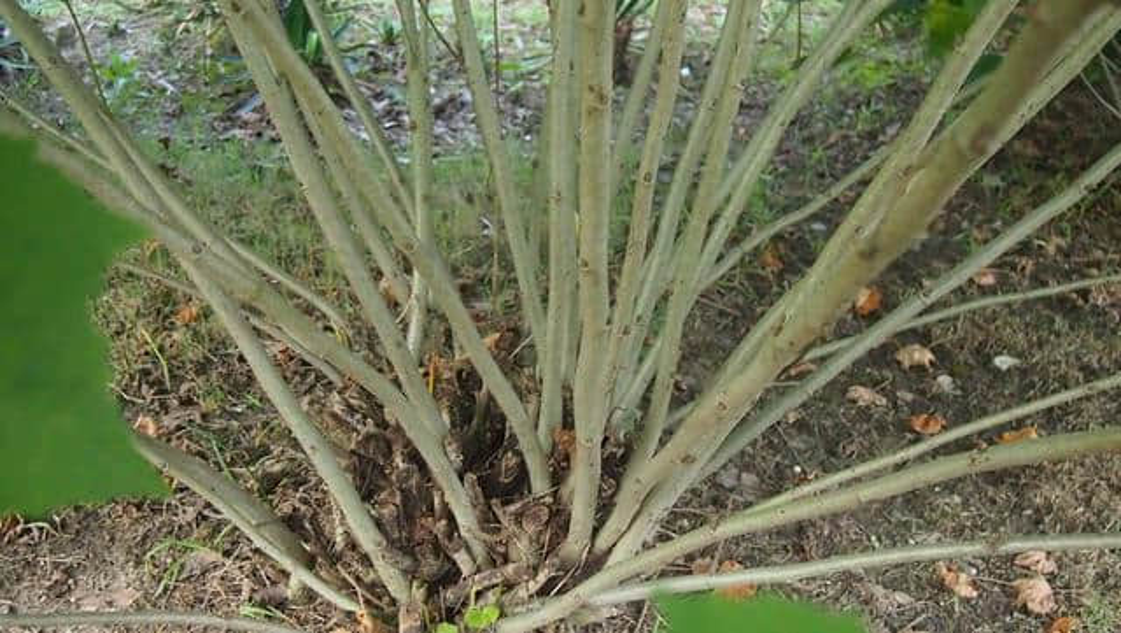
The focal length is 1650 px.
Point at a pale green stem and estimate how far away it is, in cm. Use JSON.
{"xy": [242, 514], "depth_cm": 156.3}
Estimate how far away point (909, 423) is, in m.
2.100
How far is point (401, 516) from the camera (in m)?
1.642
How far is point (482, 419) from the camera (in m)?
1.738
